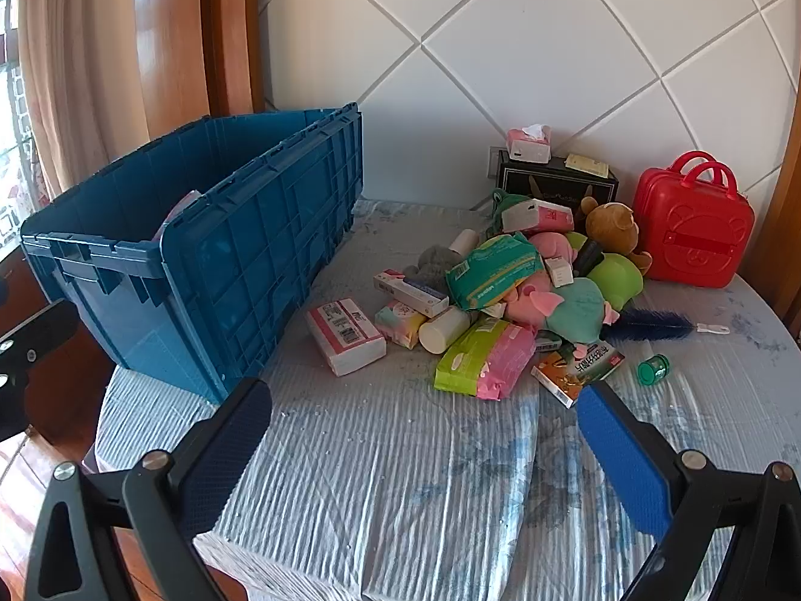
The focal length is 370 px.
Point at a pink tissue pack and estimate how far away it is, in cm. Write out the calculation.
Pixel: (345, 337)
Opposite edges: (318, 347), (369, 321)
Size in the image = sqrt((369 - 318)^2 + (347 - 321)^2) = 57 px
True size ≈ 8.6 cm
Distance from the camera = focal length * true size / size in the image = 370 * 8.6 / 57 = 55.8 cm
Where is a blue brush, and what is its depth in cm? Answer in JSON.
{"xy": [658, 325], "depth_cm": 56.9}
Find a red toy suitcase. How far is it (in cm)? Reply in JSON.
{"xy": [691, 228], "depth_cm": 60.7}
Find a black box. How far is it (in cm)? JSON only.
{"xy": [555, 180], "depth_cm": 75.6}
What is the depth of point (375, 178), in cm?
100.5
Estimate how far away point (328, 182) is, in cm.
58.9
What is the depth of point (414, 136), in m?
0.914
